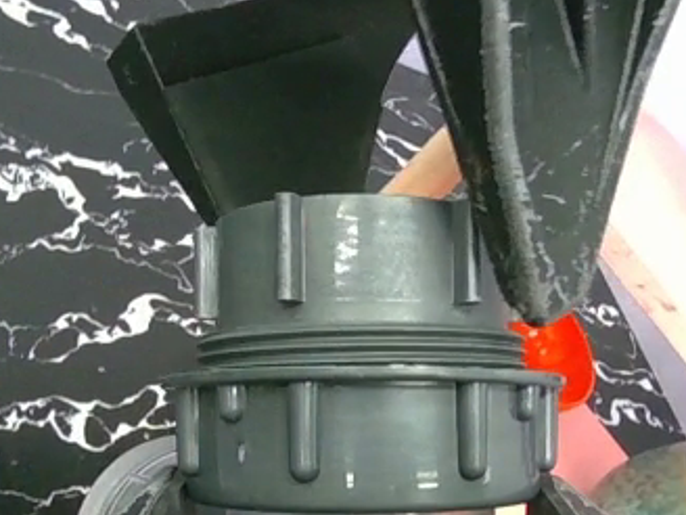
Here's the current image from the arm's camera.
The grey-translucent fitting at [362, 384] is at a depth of 11 cm.
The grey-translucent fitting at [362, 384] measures 5 cm across.
